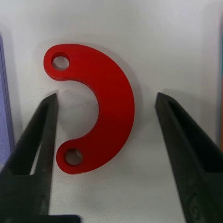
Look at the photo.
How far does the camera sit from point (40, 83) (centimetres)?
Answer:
~12.6cm
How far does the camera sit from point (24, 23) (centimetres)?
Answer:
~12.7cm
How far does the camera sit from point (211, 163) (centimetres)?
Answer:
~8.5cm
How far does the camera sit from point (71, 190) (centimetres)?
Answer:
~12.5cm
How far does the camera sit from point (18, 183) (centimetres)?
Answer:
~7.1cm
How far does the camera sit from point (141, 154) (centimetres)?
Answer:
~12.8cm
